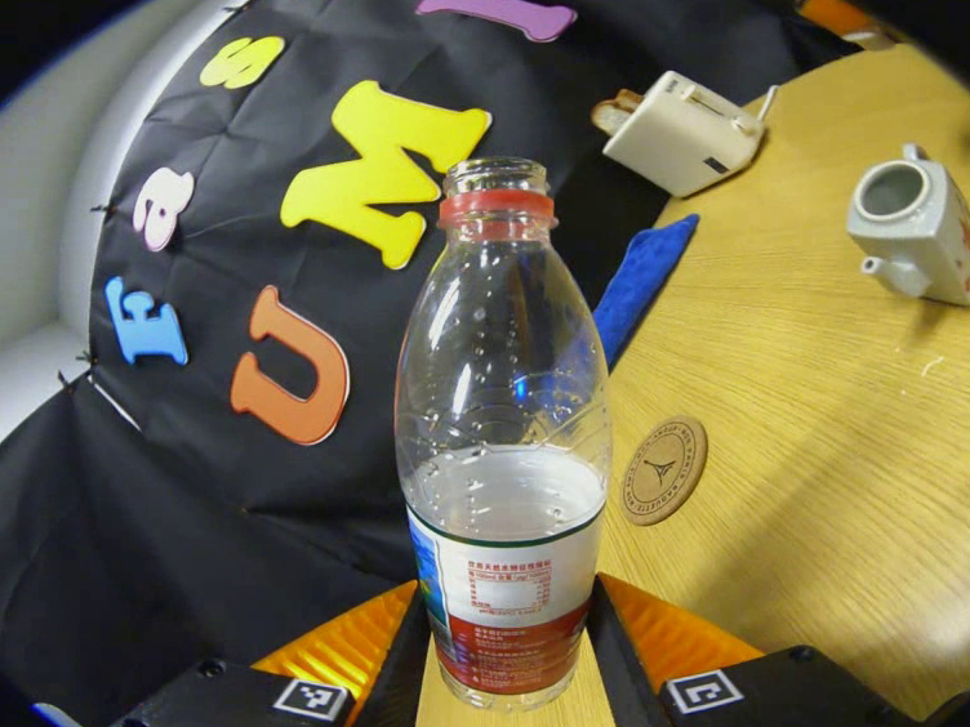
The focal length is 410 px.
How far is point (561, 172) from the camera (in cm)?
51.6
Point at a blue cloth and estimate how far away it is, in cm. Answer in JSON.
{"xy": [659, 241], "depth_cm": 47.6}
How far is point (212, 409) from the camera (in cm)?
70.5
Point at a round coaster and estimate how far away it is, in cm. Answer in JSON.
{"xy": [659, 480], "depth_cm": 28.2}
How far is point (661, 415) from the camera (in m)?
0.33
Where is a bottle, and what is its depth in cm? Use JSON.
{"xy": [498, 396], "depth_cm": 9.7}
